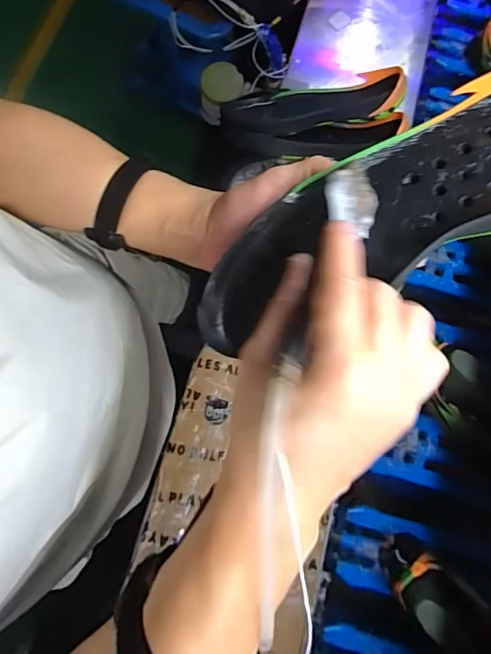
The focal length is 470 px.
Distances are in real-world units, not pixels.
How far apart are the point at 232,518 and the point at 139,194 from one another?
0.233 m

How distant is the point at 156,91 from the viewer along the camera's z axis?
1.386m

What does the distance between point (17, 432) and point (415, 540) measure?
668 millimetres

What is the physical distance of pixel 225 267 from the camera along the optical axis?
0.333 meters

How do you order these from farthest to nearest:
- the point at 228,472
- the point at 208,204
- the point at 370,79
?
the point at 370,79
the point at 208,204
the point at 228,472

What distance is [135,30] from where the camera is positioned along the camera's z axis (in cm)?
131.1

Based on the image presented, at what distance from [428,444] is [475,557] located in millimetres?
192

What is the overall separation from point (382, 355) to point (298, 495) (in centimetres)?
7.6

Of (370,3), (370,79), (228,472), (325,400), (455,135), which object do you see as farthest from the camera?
(370,3)

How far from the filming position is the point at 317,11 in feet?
2.670

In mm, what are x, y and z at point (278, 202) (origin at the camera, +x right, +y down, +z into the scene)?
(23, -91, 324)

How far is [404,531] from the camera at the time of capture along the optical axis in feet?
2.550

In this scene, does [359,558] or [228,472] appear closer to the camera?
[228,472]

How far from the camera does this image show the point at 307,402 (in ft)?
0.739

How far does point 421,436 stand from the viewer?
2.626ft

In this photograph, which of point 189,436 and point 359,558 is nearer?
point 189,436

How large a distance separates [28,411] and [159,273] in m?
0.586

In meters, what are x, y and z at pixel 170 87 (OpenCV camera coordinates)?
(-0.241, -0.766, 1.358)

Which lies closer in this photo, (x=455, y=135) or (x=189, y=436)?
(x=455, y=135)

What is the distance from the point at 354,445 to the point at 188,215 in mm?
211

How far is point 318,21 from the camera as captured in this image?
0.801m

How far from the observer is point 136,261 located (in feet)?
2.619

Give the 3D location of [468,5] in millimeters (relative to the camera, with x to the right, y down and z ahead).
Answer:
(457, -654, 832)
